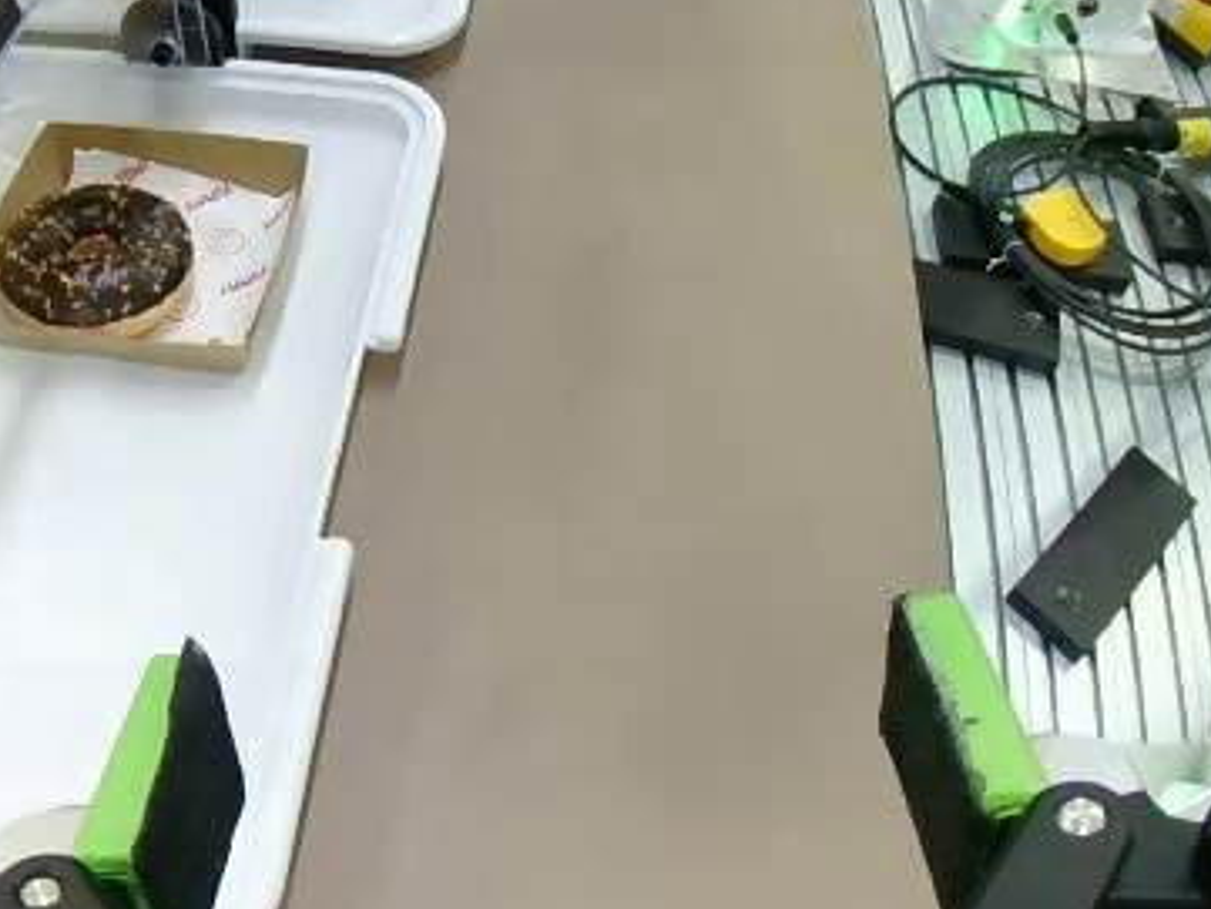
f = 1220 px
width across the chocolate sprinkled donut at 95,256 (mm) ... 89
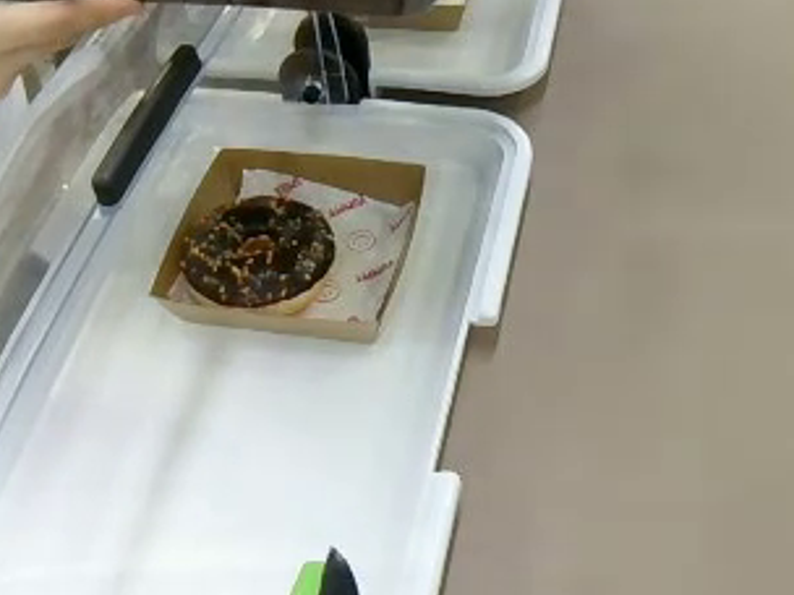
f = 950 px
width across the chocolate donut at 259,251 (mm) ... 91
